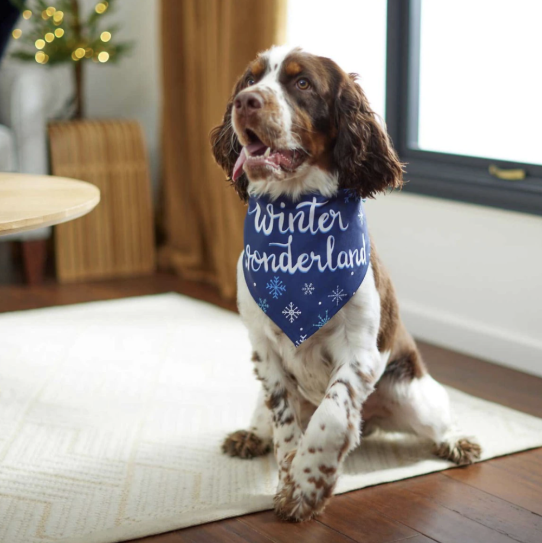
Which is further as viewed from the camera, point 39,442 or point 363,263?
point 39,442

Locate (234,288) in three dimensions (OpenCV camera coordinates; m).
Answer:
(-0.15, 0.07, 3.63)

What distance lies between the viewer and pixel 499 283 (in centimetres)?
284

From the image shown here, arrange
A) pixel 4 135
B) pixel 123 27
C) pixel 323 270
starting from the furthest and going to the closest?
pixel 123 27 → pixel 4 135 → pixel 323 270

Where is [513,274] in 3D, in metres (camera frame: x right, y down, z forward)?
(0.79, 0.01, 2.79)

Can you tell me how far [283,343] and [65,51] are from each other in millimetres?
2506

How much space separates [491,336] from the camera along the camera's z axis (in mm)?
2872

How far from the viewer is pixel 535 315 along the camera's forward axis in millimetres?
2739

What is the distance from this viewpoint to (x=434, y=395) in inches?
79.7

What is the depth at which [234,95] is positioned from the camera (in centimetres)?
185

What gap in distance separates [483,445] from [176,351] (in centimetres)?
116

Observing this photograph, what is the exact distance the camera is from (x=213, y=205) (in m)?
3.81

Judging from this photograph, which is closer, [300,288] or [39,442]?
[300,288]

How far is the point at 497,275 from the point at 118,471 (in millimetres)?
1462

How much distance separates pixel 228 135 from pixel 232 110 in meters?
0.15

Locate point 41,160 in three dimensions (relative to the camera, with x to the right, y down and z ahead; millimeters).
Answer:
(-1007, -489, 3757)

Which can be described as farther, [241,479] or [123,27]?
[123,27]

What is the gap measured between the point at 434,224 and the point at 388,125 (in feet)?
1.54

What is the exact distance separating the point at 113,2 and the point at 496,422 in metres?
3.10

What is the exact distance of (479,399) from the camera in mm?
2509

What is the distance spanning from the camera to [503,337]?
9.29ft

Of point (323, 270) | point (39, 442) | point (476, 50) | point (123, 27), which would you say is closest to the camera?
point (323, 270)

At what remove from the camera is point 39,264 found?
3.85 metres
